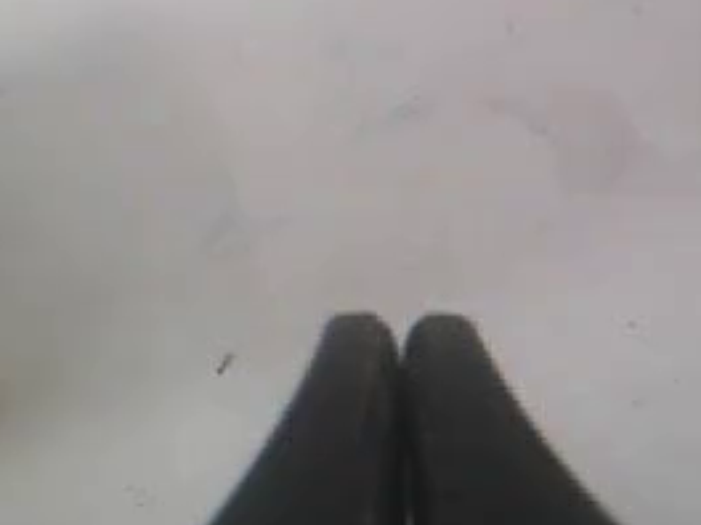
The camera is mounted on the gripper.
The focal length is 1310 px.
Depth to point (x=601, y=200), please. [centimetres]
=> 37.6 centimetres.
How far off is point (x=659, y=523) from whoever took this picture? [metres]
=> 0.299 metres.
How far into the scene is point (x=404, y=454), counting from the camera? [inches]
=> 3.9 inches.
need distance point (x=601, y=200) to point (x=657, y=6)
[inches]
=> 3.8 inches.
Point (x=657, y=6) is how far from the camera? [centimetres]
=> 43.7 centimetres.
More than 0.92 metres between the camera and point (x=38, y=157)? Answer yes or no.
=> No.
